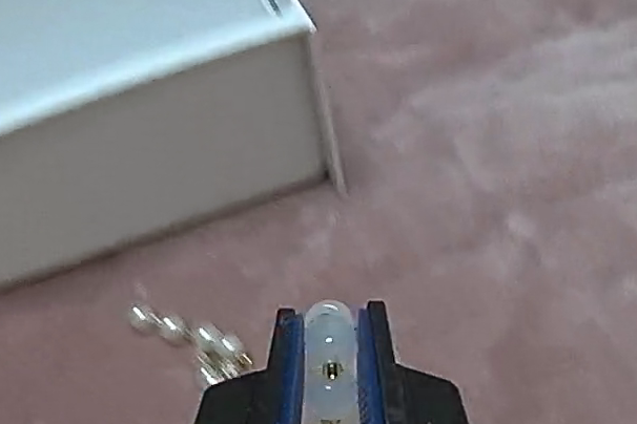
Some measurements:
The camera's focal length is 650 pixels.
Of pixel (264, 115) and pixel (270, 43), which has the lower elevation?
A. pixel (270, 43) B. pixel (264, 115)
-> B
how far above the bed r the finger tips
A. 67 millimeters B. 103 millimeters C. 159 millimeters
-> B
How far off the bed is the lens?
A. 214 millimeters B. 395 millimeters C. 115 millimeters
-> A
